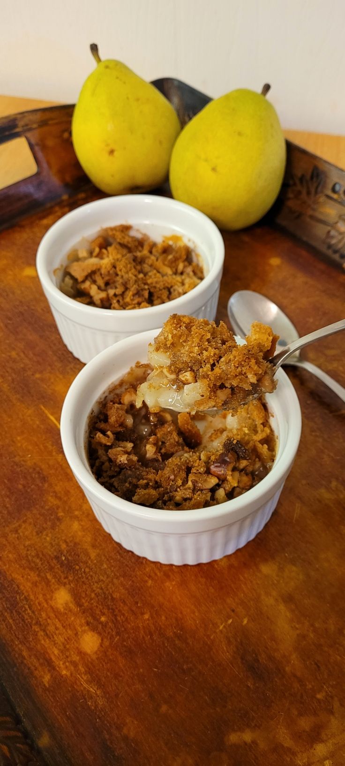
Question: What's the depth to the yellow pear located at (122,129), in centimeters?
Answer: Relative to the camera, the yellow pear located at (122,129) sits at a depth of 41.0 cm.

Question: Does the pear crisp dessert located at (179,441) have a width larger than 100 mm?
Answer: Nope

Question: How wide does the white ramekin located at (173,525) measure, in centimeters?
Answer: To fit around the white ramekin located at (173,525), the fingers should spread 9.0 cm.

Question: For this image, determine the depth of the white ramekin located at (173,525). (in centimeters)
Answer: The camera is separated from the white ramekin located at (173,525) by 26.4 cm.

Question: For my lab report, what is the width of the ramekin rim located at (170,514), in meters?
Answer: The estimated width of the ramekin rim located at (170,514) is 0.083 m.

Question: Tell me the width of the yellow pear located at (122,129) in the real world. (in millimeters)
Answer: The width across the yellow pear located at (122,129) works out to 61 mm.

